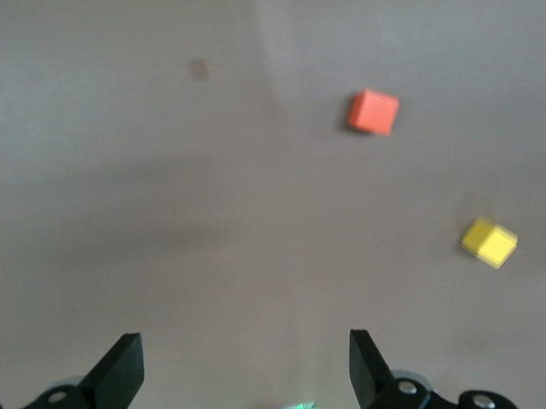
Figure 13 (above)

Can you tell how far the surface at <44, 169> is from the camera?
Approx. 528 mm.
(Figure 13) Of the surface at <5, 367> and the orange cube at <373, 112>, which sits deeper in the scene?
The surface at <5, 367>.
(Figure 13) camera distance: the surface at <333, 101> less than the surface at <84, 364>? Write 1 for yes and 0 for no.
1
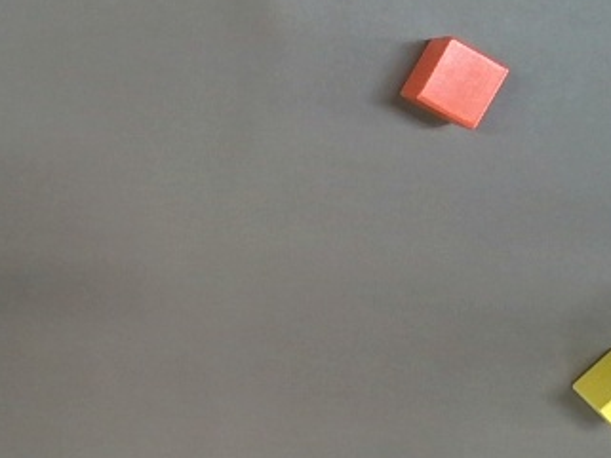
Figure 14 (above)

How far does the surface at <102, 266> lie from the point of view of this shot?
Approx. 571 mm.
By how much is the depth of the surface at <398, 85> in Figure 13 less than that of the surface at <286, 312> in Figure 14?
79 mm.
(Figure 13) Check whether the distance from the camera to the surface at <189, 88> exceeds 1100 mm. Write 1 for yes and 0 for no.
0
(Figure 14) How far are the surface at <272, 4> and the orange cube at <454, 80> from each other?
Approx. 142 mm.
